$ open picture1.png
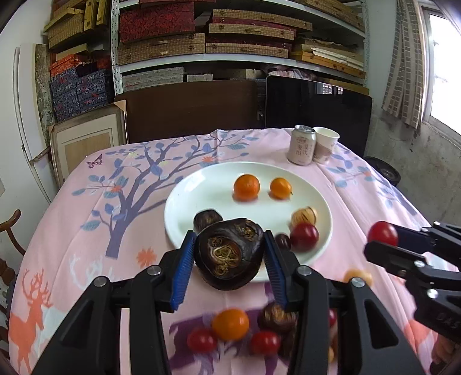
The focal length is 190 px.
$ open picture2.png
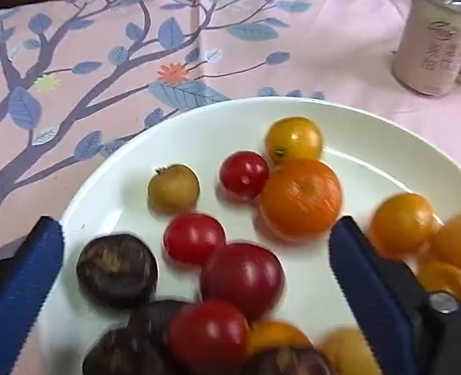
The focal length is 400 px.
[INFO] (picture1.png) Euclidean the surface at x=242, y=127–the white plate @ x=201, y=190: 92.1 centimetres
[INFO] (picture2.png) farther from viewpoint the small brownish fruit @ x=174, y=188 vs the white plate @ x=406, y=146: the white plate
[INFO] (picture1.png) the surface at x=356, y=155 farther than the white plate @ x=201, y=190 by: 14.6 centimetres
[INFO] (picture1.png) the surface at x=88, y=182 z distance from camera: 37.0 centimetres
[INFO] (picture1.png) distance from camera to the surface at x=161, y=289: 6.7 centimetres
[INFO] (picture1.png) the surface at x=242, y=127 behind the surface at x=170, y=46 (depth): 35.7 centimetres
